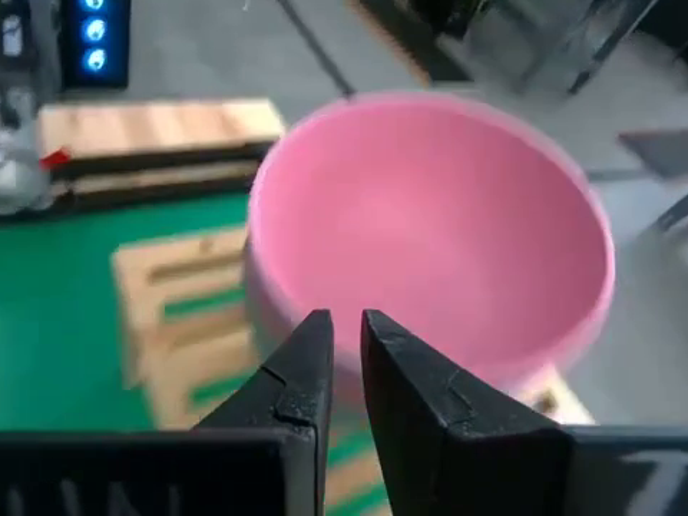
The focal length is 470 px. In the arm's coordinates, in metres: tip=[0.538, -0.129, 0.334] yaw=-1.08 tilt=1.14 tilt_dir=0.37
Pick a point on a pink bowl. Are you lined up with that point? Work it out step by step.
Pink bowl: pixel (430, 235)
Going straight down, the gripper lands: below the image
Gap right in the image ≈ 0.058 m
Gap up in the image ≈ 0.095 m
Image right, in the arm's axes = (cos(yaw), sin(yaw)) = (cos(-1.08), sin(-1.08)) = (0.471, -0.882)
Image up, in the arm's axes = (-sin(yaw), cos(yaw)) = (0.882, 0.471)
Move = gap right * image right + gap up * image up = 0.058 * (0.471, -0.882) + 0.095 * (0.882, 0.471) = (0.111, -0.006) m
Target = tip + move = (0.538, -0.129) + (0.111, -0.006) = (0.649, -0.135) m
Length of the move = sqrt(0.111^2 + (-0.006)^2) = 0.111 m
Lined up (within 0.02 m)? 0.111 >= 0.02, so no
